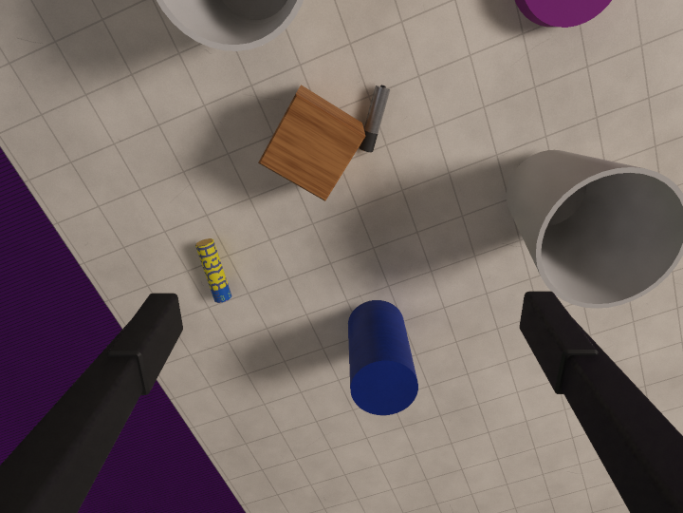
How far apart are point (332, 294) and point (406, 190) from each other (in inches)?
4.09

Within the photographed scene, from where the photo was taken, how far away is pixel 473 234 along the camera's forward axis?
0.396 m

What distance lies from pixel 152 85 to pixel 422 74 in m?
0.185

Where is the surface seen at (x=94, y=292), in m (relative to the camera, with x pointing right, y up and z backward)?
(-0.700, -0.101, -1.445)

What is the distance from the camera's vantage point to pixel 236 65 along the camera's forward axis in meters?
0.344

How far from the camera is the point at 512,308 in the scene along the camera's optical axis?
1.391 ft

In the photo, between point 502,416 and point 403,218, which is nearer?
point 403,218

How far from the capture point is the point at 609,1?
0.313 meters

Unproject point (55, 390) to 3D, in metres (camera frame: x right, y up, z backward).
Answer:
(-0.889, -0.417, -1.587)

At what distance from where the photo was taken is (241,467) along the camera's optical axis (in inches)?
19.50

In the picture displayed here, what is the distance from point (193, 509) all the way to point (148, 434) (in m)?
0.362

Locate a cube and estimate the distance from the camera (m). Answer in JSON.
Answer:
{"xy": [313, 143], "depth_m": 0.317}

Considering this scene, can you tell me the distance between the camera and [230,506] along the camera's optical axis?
5.916ft

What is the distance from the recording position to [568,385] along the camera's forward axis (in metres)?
0.097

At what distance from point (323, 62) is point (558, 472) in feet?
1.442

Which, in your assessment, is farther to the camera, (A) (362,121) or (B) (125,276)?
(B) (125,276)

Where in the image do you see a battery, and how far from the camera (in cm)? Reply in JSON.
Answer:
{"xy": [375, 117], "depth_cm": 34.9}

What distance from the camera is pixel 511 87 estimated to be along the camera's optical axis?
0.352 m

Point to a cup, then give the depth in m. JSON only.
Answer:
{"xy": [597, 226], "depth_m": 0.360}

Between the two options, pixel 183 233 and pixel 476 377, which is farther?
pixel 476 377

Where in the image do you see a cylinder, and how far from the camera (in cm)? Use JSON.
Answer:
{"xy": [380, 359], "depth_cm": 34.5}
